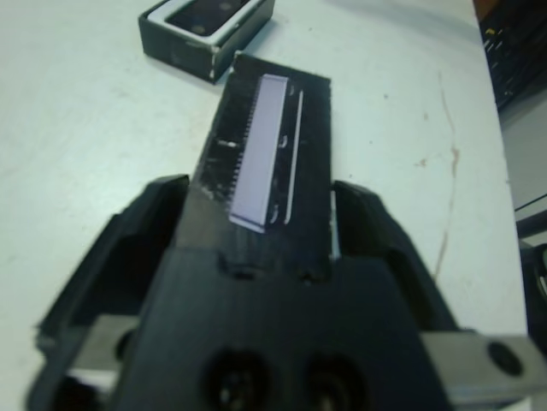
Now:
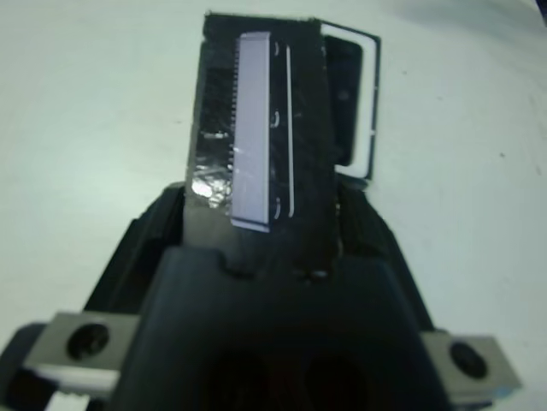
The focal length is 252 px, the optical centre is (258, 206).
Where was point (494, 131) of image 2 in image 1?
[384, 82]
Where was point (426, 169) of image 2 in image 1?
hidden
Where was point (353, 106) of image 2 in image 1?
[229, 15]
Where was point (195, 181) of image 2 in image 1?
moved
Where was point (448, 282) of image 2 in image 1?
hidden
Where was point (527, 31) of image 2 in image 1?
[460, 38]
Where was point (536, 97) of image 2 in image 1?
[446, 74]
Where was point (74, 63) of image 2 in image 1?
out of view
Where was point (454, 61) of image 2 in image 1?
[364, 36]
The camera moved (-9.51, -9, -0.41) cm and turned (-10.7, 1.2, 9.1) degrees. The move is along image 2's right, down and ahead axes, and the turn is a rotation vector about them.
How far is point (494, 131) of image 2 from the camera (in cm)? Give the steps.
Same point in image 1: (384, 82)
Lens distortion: small
With the camera's turn undone = (384, 82) rotated by (10.7, -1.2, -9.1) degrees = (366, -3)
Parallax in y = -3 − 131 = -134 px
Pixels from centre = -3 − 206 = -209 px
Depth = (focal length × move down − pixels from centre × move ahead) / parallax = (252 × (-9) − (-209) × (-0.41)) / (-134) = (-2268 − 85.69) / (-134) = -2353.69 / (-134) = 17.6 cm
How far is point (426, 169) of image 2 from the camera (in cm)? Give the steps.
Same point in image 1: hidden, so can't triangulate
Depth ≈ 15.7 cm
